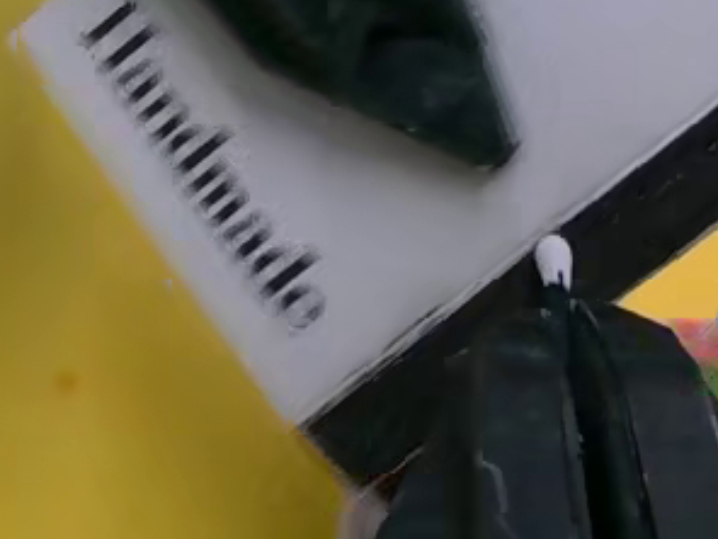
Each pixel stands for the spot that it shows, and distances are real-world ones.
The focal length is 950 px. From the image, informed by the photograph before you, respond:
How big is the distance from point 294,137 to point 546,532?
67 millimetres

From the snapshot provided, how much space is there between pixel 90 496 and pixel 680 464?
146 millimetres

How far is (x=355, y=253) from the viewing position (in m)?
0.114

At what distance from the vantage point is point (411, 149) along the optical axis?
0.365ft

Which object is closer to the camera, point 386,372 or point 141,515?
point 386,372

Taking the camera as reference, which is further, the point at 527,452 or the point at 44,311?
the point at 44,311

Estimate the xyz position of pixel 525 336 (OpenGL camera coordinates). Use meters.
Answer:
(0.017, -0.007, -0.093)

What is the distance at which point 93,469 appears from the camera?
191 millimetres

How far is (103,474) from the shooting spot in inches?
7.52

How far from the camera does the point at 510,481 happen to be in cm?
6.7

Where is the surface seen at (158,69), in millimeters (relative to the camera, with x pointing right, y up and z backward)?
(-25, 25, -122)

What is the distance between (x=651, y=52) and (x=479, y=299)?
0.114 feet

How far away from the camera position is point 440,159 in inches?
4.33

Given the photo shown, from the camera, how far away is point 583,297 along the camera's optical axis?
10.8 centimetres

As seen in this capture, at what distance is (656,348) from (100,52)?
80 millimetres

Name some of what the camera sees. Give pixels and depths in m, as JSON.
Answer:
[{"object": "match", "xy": [551, 263], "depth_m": 0.105}]

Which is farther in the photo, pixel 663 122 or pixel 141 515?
pixel 141 515

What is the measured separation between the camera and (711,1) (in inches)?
3.94
